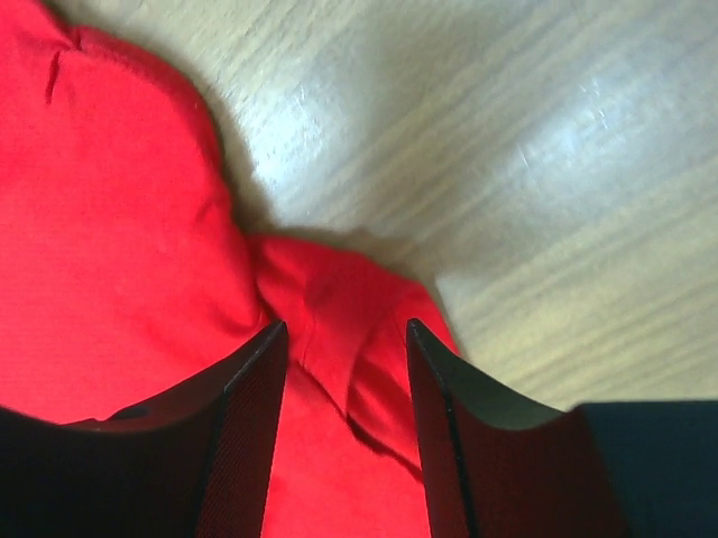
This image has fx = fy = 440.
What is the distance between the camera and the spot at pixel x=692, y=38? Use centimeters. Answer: 11.7
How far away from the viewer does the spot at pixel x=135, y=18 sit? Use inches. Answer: 5.3
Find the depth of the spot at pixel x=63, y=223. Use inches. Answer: 6.8
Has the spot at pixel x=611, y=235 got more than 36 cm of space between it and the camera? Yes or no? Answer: No
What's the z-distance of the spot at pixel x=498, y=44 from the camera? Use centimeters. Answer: 12.4
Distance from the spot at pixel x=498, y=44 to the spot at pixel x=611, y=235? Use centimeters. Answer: 7.3
